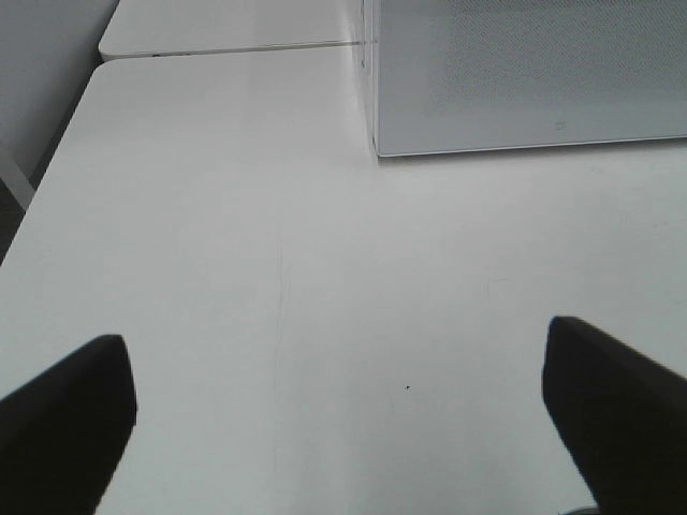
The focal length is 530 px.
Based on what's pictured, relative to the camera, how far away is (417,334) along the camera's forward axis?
0.40m

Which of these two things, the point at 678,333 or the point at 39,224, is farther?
the point at 39,224

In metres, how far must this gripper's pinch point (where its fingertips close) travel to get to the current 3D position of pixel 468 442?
0.27

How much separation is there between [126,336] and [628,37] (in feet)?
1.54

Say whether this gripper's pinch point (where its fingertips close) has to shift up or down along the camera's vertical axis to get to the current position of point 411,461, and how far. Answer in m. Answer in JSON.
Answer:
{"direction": "down", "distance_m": 0.115}

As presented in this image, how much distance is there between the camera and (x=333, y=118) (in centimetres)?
59.0

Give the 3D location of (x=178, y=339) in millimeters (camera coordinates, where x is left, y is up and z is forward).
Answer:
(126, -82, 411)

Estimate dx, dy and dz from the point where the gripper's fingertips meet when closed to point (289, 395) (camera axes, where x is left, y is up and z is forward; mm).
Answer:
(37, -83, 256)

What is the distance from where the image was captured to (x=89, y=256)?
472 millimetres

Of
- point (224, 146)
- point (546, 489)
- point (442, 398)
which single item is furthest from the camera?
point (224, 146)

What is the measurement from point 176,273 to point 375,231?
0.18 meters

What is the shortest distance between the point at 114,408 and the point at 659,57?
50.1 cm

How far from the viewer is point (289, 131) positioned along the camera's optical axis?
579 mm

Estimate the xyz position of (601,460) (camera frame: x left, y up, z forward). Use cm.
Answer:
(-4.9, -4.3, 10.1)

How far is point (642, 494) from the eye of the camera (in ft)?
0.29

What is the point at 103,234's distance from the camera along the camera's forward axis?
48.9 centimetres

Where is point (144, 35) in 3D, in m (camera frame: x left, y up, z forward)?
(0.270, 0.272, 0.732)

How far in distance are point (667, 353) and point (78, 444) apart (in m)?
0.41

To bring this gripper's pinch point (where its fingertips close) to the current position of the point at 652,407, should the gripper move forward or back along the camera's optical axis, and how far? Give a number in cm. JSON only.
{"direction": "back", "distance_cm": 3.6}

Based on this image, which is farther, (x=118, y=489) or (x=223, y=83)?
(x=223, y=83)

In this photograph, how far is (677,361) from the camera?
1.250ft

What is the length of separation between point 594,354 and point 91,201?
513 mm

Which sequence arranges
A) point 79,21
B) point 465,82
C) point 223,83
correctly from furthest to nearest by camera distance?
point 79,21, point 223,83, point 465,82

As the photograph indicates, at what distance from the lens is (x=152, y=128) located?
0.59 m

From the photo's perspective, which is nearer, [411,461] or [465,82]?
[411,461]

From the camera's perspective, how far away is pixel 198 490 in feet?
1.11

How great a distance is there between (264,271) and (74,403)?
1.165ft
